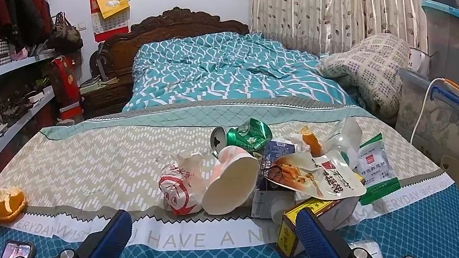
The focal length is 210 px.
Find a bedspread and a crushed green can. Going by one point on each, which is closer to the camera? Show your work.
Bedspread: pixel (255, 77), depth ≈ 102.0 cm
Crushed green can: pixel (251, 135), depth ≈ 37.3 cm
Comparison: 37.3 < 102.0
Closer to the camera: crushed green can
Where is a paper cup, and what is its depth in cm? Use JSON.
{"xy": [233, 181], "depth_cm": 23.1}
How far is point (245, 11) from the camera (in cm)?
203.9
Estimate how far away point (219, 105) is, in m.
0.556
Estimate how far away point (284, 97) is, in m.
0.583
